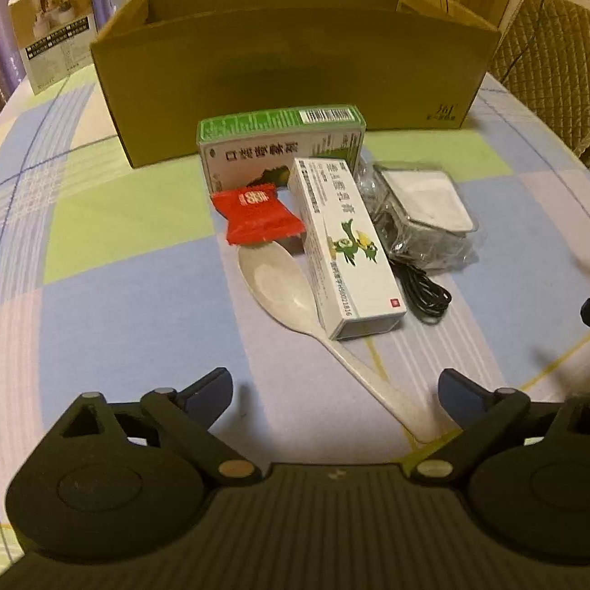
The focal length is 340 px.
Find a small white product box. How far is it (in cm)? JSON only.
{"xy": [355, 287], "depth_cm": 18.1}
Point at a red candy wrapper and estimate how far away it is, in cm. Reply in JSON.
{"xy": [254, 212], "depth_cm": 20.3}
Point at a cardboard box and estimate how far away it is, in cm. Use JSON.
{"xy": [174, 64], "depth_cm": 17.8}
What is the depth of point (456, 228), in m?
0.20
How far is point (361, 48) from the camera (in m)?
0.21
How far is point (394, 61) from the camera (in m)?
0.23
